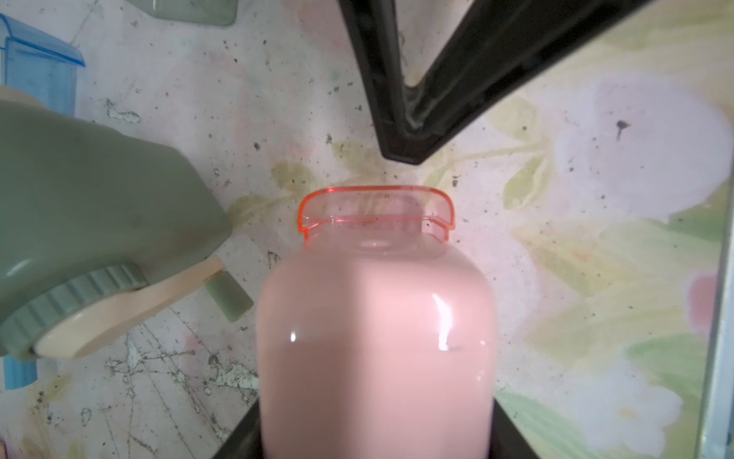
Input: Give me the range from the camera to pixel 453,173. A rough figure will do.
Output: Estimated at 13 cm.
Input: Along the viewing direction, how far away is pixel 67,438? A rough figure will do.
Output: Pixel 67,438 sits about 17 cm away.
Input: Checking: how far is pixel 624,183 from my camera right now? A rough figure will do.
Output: That's 12 cm.
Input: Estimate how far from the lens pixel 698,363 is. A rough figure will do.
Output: Maybe 12 cm.
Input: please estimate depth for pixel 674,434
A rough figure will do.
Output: Roughly 12 cm.
